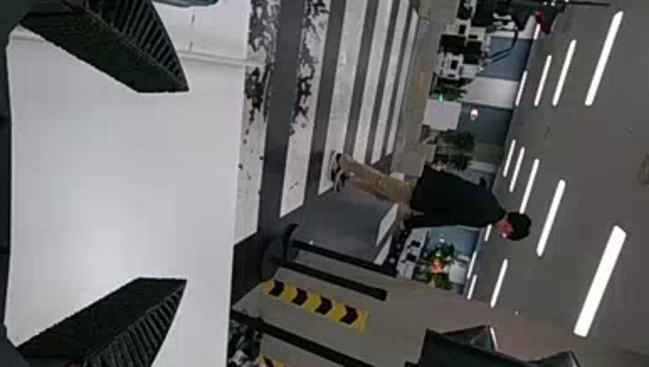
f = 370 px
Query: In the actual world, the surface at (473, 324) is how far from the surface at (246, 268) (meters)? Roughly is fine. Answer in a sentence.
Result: The real-world distance between the surface at (473, 324) and the surface at (246, 268) is approximately 1.68 meters.
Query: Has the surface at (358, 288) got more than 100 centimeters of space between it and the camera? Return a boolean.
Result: True
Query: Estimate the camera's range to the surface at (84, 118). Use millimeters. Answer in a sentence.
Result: Relative to the camera, the surface at (84, 118) sits at a depth of 387 millimeters.
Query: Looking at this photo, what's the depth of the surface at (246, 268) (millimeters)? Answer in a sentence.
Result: In this image, the depth of the surface at (246, 268) is roughly 2421 millimeters.
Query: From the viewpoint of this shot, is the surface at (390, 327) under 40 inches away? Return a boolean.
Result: False
